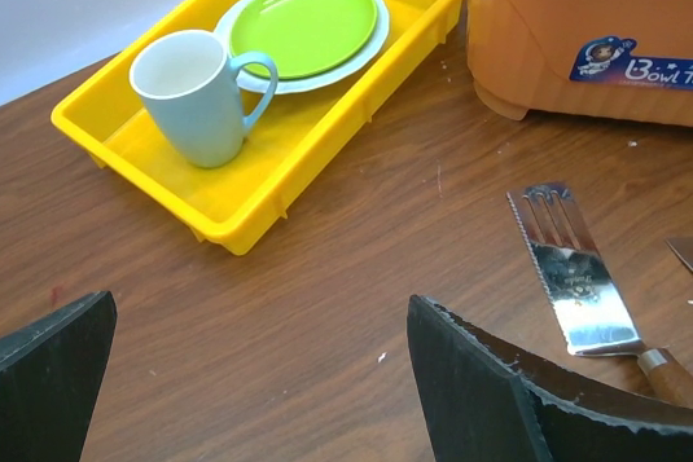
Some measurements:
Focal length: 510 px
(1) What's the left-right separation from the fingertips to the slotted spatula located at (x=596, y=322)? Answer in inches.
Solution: Compared with the fingertips, the slotted spatula located at (x=596, y=322) sits off to the side by 8.7 inches right.
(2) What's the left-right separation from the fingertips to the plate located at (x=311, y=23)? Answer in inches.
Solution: Compared with the fingertips, the plate located at (x=311, y=23) sits off to the side by 1.4 inches right.
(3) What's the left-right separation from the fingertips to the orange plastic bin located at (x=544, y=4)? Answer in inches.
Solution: Compared with the fingertips, the orange plastic bin located at (x=544, y=4) sits off to the side by 7.2 inches right.
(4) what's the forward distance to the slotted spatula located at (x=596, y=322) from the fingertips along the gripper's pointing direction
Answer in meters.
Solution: In the pointing direction, the distance still to close between the jaws and the slotted spatula located at (x=596, y=322) is 0.096 meters.
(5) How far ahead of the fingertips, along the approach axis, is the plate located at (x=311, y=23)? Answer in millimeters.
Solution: Projected onto the approach axis, the distance from the fingertips to the plate located at (x=311, y=23) comes to 404 millimeters.
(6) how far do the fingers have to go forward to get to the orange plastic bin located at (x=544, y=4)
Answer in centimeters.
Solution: Along the tool axis, the orange plastic bin located at (x=544, y=4) sits beyond the tool tip by 24.9 centimeters.
